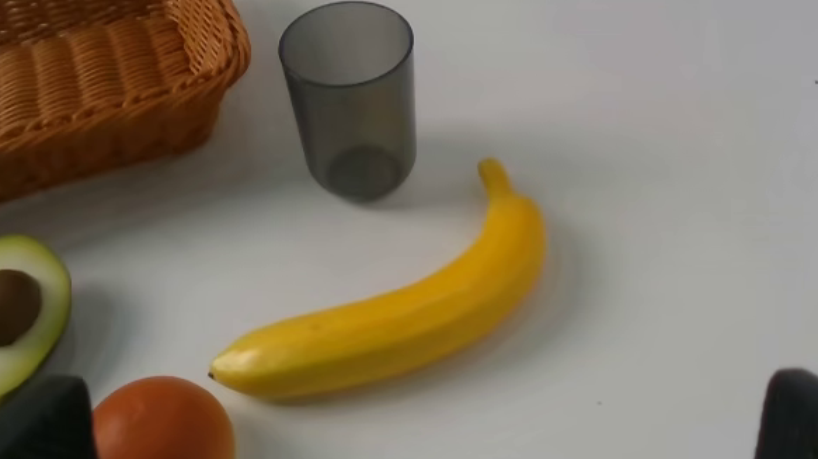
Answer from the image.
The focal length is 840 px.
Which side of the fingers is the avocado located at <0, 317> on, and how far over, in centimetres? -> Left by 18.9 centimetres.
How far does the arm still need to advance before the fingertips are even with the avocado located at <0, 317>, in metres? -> ~0.249 metres.
